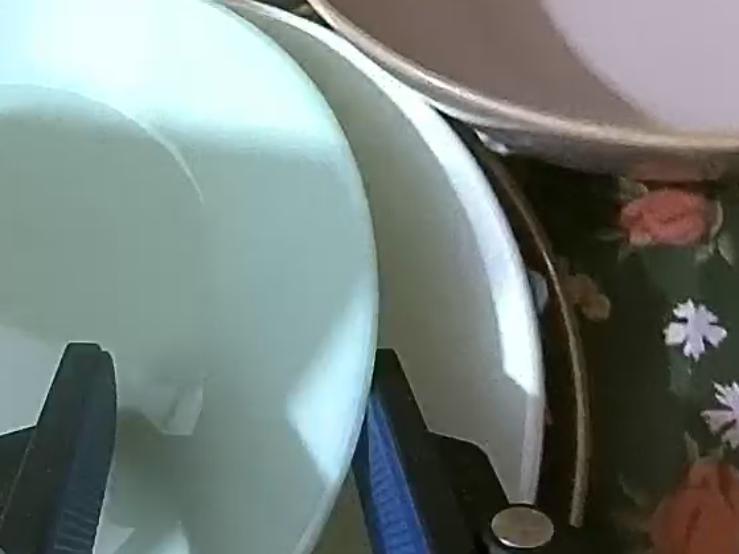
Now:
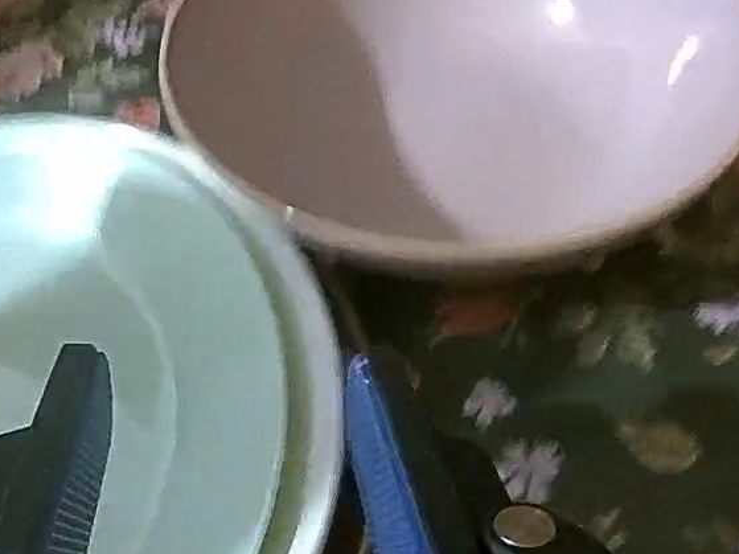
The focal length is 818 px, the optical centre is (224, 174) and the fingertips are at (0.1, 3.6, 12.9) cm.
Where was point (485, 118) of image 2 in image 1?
out of view
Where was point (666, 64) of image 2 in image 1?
out of view
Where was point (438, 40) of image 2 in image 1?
out of view
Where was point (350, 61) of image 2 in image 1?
out of view
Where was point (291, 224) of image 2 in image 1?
[443, 99]
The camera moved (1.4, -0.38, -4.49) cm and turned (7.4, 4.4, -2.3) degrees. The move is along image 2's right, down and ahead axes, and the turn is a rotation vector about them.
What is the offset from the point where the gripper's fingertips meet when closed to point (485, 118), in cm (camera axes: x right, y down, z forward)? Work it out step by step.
Match in image 1: out of view, so can't triangulate
Estimated depth ≈ 23.5 cm
Right of the camera ≈ 7.8 cm
Down from the camera ≈ -1.7 cm
From the fingertips = (right, down, depth) - fingertips = (7.8, -1.7, 23.5) - (0.1, 3.6, 12.9) = (7.7, -5.3, 10.6) cm
Between the fingers? no
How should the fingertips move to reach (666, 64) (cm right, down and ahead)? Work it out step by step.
Match in image 1: out of view, so can't triangulate
Estimated depth ≈ 20.3 cm
Right of the camera ≈ 12.4 cm
Down from the camera ≈ -3.1 cm
From the fingertips = (right, down, depth) - fingertips = (12.4, -3.1, 20.3) - (0.1, 3.6, 12.9) = (12.3, -6.7, 7.4) cm
Between the fingers? no
